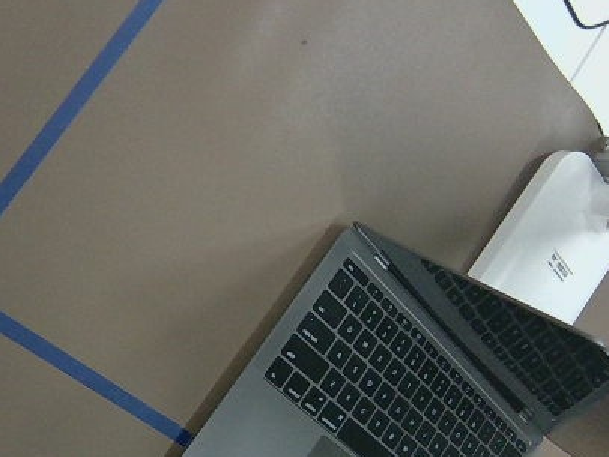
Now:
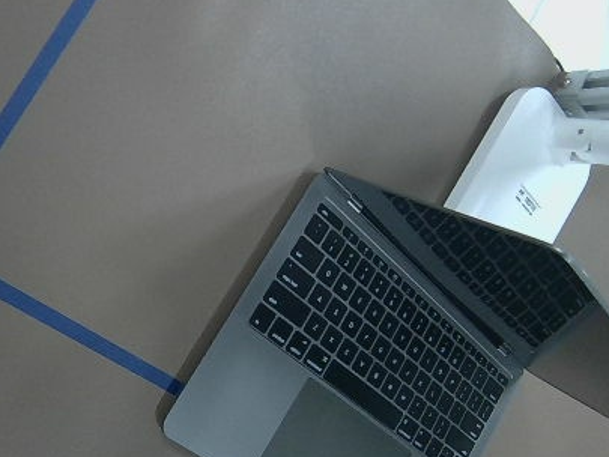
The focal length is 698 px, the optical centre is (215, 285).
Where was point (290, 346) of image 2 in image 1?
[306, 402]
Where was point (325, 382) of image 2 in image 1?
[339, 441]
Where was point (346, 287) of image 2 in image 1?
[367, 345]
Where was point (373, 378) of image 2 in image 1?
[389, 438]
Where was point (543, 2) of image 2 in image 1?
[586, 61]
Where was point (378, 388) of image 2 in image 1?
[393, 449]
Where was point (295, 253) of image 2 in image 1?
[317, 307]
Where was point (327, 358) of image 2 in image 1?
[342, 416]
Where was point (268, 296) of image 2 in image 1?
[286, 350]
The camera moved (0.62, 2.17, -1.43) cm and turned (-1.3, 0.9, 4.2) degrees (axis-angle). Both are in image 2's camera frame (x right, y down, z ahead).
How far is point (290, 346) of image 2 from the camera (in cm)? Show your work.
In image 1: (306, 402)
Lens distortion: small
With the camera's turn undone = (306, 402) rotated by (1.3, -0.9, -4.2) degrees = (302, 379)
Disparity in y = 379 - 346 = 33 px
Pixels from centre = 379 - 285 = 94 px
Depth = (focal length · move down - pixels from centre · move ahead) / disparity = (698 · 2.17 - 94 · (-1.43)) / 33 = (1514.66 - (-134.42)) / 33 = 1649.08 / 33 = 50.0 cm
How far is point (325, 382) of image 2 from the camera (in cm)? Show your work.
In image 1: (339, 441)
Lens distortion: small
With the camera's turn undone = (339, 441) rotated by (1.3, -0.9, -4.2) degrees = (338, 415)
Disparity in y = 415 - 382 = 33 px
Pixels from centre = 415 - 285 = 130 px
Depth = (focal length · move down - pixels from centre · move ahead) / disparity = (698 · 2.17 - 130 · (-1.43)) / 33 = (1514.66 - (-185.9)) / 33 = 1700.56 / 33 = 51.5 cm
